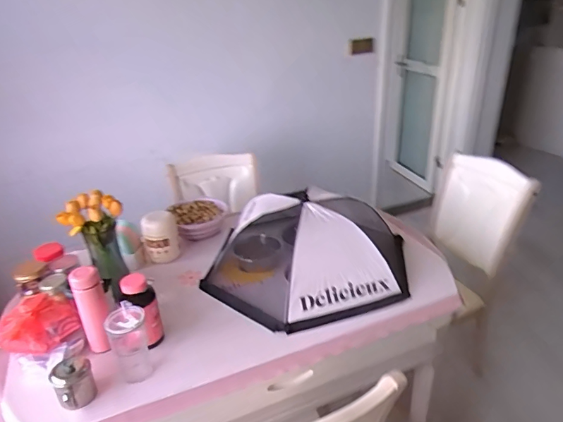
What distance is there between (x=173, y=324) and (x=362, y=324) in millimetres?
503

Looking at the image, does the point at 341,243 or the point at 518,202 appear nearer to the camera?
the point at 341,243

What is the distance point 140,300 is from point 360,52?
177.7 cm

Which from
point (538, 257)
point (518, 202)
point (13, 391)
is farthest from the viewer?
point (538, 257)

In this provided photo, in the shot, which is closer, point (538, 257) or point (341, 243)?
point (341, 243)

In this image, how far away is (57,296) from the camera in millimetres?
1155

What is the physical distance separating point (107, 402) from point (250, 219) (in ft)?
1.905

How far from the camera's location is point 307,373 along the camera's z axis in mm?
1059

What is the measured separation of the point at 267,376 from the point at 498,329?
1424 millimetres

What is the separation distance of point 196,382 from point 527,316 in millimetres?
1684

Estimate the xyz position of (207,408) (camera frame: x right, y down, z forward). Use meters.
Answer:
(-0.165, 0.441, 0.965)

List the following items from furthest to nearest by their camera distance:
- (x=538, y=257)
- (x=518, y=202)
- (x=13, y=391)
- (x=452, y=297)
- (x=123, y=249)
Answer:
(x=538, y=257), (x=518, y=202), (x=123, y=249), (x=452, y=297), (x=13, y=391)

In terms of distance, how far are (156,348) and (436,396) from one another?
1225 mm

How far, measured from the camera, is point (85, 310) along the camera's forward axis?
1073mm

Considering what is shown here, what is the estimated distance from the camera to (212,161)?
68.91 inches

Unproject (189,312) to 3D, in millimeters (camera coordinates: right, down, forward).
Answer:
(-257, 285, 1206)

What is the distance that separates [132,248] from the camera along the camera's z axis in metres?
1.337

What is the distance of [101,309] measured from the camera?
1116mm

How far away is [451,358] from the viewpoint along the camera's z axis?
174.4cm

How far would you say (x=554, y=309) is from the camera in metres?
1.986

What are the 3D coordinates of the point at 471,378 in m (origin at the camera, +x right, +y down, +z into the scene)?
(0.801, 0.706, 1.818)

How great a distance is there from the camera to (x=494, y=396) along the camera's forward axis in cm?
182.7

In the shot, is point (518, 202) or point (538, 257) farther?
point (538, 257)
